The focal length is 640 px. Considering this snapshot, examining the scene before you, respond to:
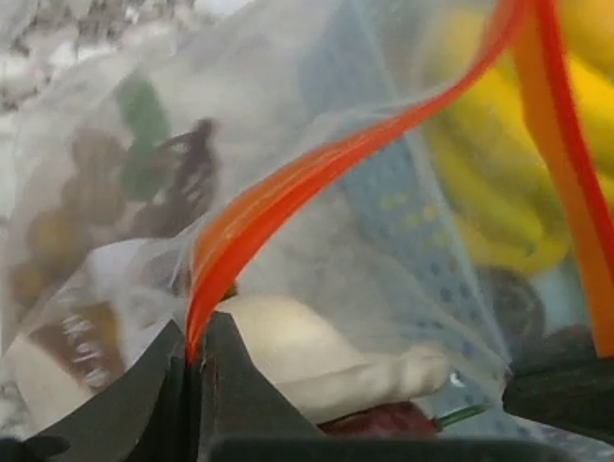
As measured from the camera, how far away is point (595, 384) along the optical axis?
0.179 metres

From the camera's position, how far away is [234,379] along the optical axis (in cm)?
9.9

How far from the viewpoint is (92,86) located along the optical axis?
34.6cm

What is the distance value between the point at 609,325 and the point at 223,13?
301 millimetres

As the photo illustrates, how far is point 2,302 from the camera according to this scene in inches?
11.55

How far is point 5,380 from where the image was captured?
289 millimetres

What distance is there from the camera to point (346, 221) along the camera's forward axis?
39.9 centimetres

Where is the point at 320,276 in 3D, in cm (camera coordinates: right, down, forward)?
(0.7, 2.7, 38.4)

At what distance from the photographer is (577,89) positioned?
0.353 m

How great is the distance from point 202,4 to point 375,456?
0.397 meters

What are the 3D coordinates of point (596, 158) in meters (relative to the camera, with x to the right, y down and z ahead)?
(0.151, -0.038, 0.356)

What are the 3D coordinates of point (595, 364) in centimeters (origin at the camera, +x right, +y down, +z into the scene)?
(7.8, 3.6, 18.3)

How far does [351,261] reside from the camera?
1.293ft

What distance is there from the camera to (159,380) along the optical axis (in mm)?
96
